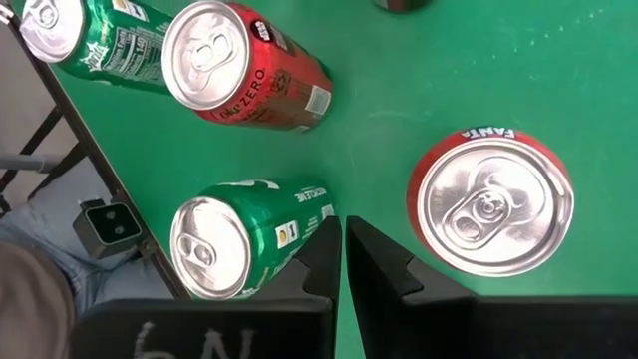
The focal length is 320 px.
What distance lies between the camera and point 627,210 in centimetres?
20.7

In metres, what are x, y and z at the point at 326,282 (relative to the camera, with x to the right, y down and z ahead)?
(0.002, 0.020, 0.063)

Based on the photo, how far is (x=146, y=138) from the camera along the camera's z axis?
343 millimetres

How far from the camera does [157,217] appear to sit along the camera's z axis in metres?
0.35

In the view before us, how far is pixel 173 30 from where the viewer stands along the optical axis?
0.554 ft

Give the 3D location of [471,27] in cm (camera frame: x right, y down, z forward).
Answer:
(11.0, -10.7, 22.9)

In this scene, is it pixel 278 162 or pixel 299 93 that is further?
pixel 278 162

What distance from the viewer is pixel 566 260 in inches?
8.71

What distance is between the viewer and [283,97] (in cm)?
18.7

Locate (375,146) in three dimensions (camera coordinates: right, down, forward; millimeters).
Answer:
(47, -25, 260)

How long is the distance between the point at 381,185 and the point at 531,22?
15.2 cm

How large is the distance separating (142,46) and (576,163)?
306 mm

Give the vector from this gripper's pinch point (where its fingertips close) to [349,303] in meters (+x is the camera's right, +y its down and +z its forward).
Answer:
(0.017, 0.089, 0.168)

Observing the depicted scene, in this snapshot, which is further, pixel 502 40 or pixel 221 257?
pixel 502 40

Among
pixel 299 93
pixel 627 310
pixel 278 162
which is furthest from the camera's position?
pixel 278 162

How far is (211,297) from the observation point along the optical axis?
173 millimetres

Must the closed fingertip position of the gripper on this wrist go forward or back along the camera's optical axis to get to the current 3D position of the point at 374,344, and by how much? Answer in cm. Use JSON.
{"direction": "back", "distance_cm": 3.5}

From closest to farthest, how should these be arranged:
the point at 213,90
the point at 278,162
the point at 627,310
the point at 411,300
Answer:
the point at 627,310, the point at 411,300, the point at 213,90, the point at 278,162

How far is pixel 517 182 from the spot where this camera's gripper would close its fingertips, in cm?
6.9

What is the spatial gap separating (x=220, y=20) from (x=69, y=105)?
1.087ft

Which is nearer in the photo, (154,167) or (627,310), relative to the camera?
(627,310)

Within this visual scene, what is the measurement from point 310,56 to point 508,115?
5.72 inches

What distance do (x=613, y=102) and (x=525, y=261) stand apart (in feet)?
0.53

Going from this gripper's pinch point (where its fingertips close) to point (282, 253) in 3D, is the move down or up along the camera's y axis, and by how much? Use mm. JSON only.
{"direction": "down", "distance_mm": 24}

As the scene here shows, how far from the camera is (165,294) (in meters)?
0.59

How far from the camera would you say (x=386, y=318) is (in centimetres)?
6.4

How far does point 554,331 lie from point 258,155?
0.905 feet
